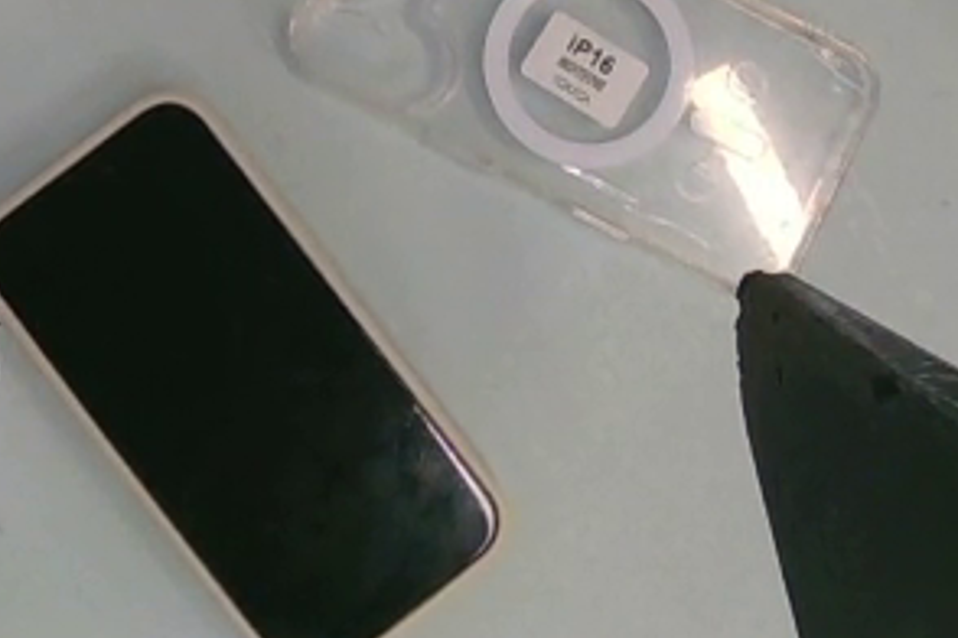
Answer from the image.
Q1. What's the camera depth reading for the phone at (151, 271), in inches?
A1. 13.0 inches

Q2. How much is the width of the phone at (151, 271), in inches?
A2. 2.9 inches

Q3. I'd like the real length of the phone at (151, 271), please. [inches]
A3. 5.8 inches

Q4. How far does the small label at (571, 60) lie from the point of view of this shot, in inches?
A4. 13.4 inches

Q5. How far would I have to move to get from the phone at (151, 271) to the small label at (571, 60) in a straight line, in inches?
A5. 4.9 inches

